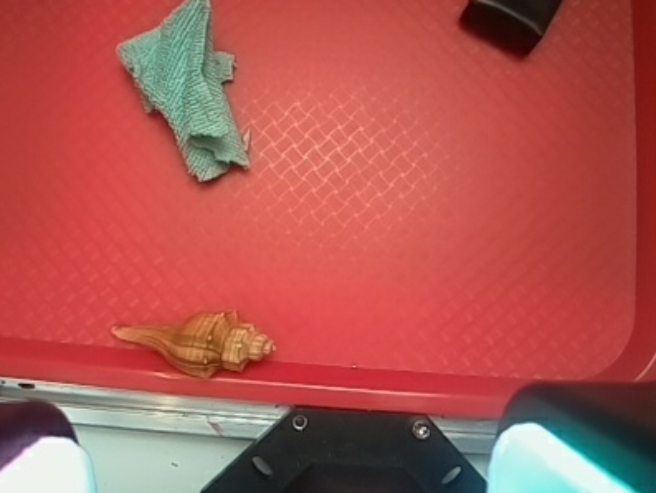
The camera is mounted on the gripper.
What distance separates the blue cloth @ 187,81 from the camera?
Answer: The depth is 26.8cm.
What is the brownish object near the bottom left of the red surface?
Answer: A seashell
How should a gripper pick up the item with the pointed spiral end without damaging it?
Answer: Gently, around its widest part
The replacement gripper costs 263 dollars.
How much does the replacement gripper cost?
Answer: 263 dollars
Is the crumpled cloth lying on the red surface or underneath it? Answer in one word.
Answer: On
